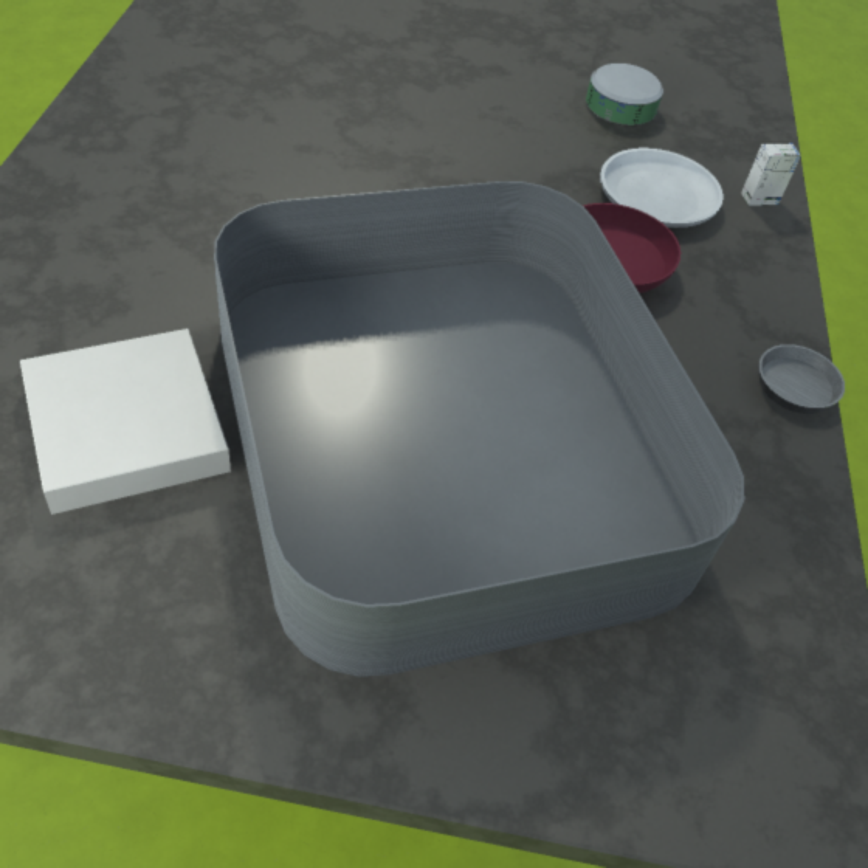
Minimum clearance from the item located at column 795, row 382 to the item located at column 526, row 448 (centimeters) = 12.6
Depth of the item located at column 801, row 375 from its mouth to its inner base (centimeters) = 1.1
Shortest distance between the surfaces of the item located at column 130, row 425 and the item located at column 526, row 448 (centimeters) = 1.3
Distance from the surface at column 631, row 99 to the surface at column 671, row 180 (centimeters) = 11.4
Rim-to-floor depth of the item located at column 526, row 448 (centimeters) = 9.2
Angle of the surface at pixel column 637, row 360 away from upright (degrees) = 0
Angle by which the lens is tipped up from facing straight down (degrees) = 40
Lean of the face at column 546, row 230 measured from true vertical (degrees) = 0
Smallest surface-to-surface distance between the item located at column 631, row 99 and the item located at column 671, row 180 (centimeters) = 6.4
